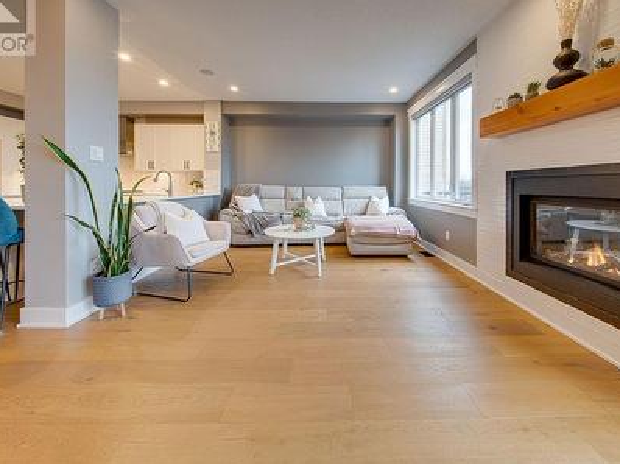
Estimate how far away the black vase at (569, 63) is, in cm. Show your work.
Edges: (546, 89), (586, 72)
Actual span ~ 26.7 cm
Span in the image = sqrt((586 - 546)**2 + (89 - 72)**2) = 43 px
Focal length ~ 320 px
Distance = focal length * actual span / span in the image = 320 * 26.7 / 43 = 198.7 cm
